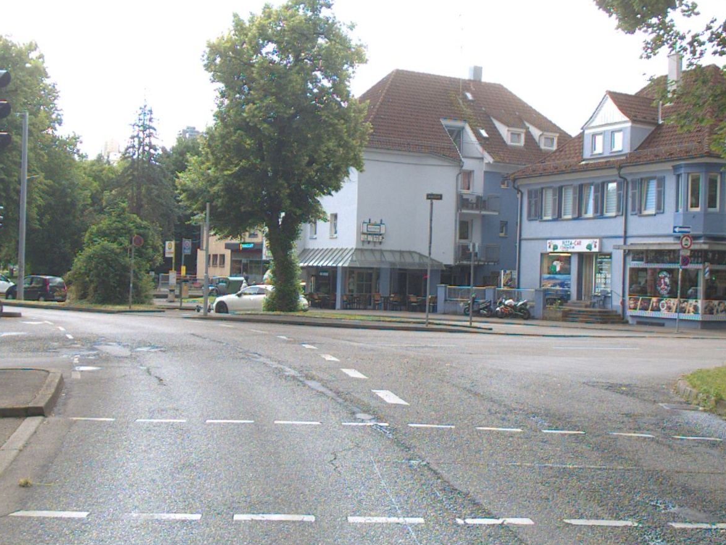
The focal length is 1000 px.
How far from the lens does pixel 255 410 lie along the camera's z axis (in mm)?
11065

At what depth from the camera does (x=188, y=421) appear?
10.3 meters

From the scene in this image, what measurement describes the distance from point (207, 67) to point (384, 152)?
74.5 feet

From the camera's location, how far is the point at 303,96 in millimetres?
36558

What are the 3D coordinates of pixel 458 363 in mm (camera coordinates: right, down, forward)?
(1819, 1633, 18893)

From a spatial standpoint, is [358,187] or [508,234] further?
[508,234]

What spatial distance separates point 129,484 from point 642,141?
44857 millimetres

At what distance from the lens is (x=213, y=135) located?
3537cm

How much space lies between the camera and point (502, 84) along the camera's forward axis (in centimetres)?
6743

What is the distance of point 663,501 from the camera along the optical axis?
284 inches

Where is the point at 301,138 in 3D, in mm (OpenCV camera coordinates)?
(-2306, -4796, 37546)

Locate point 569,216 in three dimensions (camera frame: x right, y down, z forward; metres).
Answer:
(10.72, -2.76, 51.82)

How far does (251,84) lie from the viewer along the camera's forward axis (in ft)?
117

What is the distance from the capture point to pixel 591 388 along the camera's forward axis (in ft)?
50.0

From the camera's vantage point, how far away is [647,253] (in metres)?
46.6

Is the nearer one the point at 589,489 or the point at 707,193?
the point at 589,489

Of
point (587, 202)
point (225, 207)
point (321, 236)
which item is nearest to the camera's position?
point (225, 207)

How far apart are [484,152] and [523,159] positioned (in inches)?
104

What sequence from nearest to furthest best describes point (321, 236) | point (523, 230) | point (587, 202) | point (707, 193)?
point (707, 193), point (587, 202), point (523, 230), point (321, 236)

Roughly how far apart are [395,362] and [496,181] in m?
44.1

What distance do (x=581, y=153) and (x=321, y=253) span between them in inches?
645

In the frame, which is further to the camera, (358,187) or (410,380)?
(358,187)

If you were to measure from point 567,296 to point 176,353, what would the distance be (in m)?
35.4
